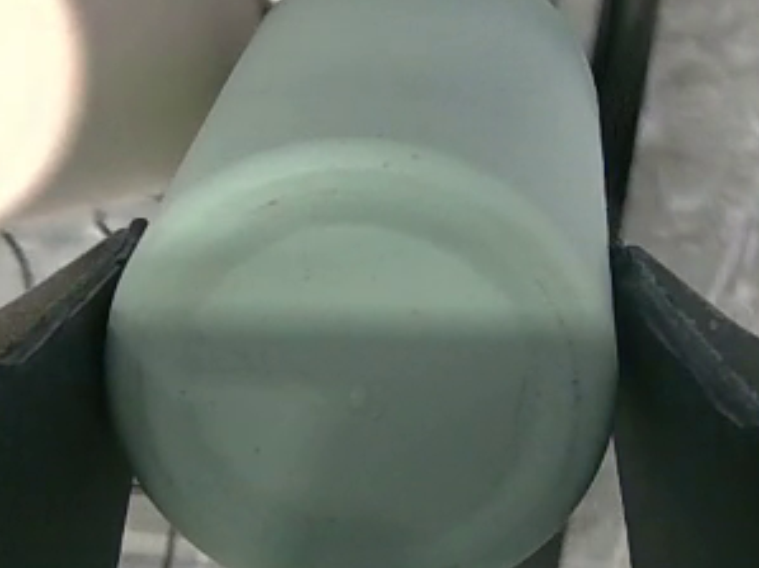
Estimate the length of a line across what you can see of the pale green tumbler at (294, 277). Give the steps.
True span ≈ 5.5 cm
Edge pixels: (125, 277), (607, 277)
Span in the image = 607 - 125 = 482 px
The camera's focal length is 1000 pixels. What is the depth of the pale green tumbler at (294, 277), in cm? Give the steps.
Depth = focal length · true span / span in the image = 1000 · 5.5 / 482 = 11.4 cm
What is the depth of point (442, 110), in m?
0.120
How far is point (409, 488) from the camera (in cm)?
11.5
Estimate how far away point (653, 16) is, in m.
0.255
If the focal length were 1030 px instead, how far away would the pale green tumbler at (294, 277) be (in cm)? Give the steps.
Depth = focal length · true span / span in the image = 1030 · 5.5 / 482 = 11.8 cm
